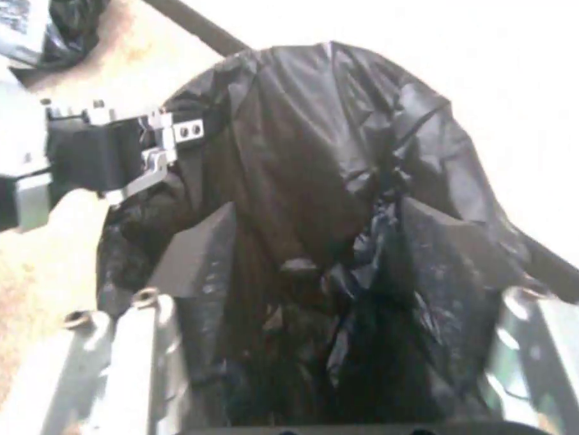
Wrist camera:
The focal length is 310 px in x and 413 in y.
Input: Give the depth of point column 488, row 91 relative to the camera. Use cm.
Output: Its depth is about 40.8 cm.
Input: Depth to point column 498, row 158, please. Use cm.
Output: The depth is 44.3 cm.
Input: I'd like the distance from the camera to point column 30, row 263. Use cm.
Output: Depth: 52.0 cm.
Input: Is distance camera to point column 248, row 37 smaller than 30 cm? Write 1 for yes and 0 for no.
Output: 0
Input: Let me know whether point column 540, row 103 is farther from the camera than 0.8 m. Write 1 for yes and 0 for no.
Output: 0
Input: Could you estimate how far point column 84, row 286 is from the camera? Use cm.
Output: Around 50.8 cm.
